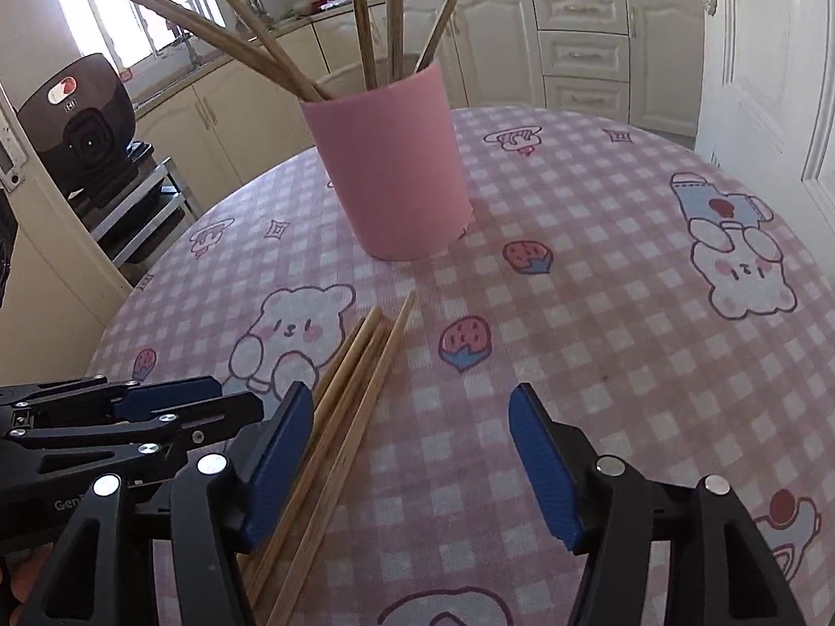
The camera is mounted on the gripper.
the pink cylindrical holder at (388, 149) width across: 7 centimetres
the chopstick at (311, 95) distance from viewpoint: 18 centimetres
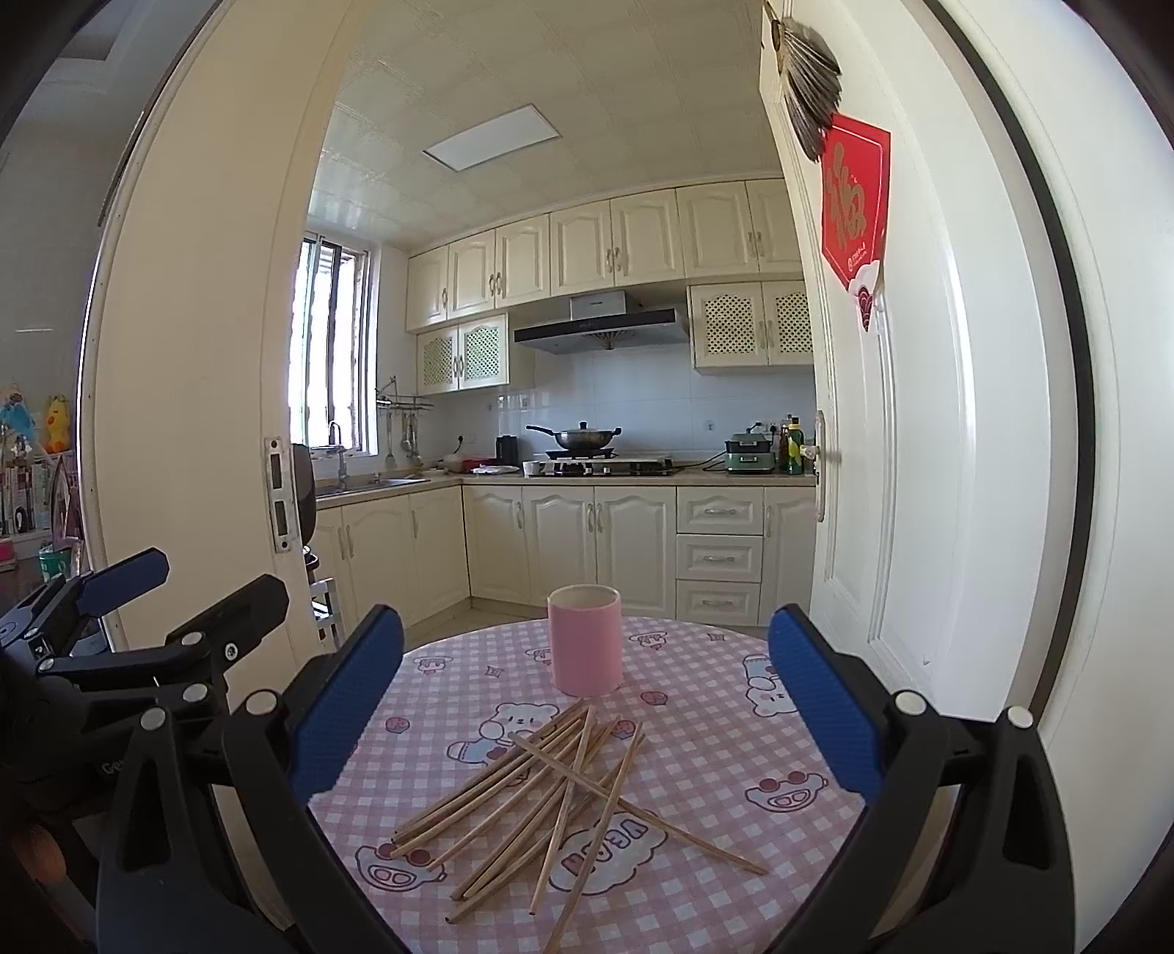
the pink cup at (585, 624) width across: 8 centimetres
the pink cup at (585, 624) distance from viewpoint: 45 centimetres
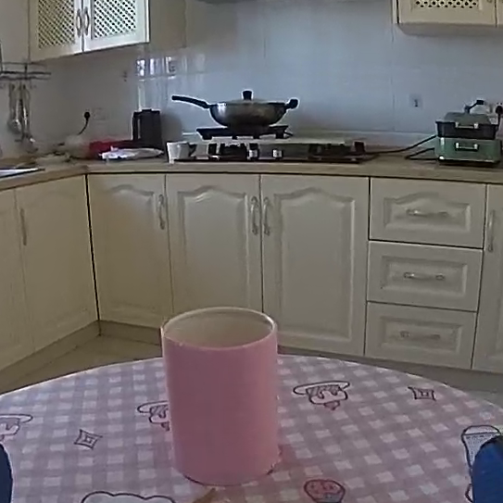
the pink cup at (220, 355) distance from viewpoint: 36 centimetres
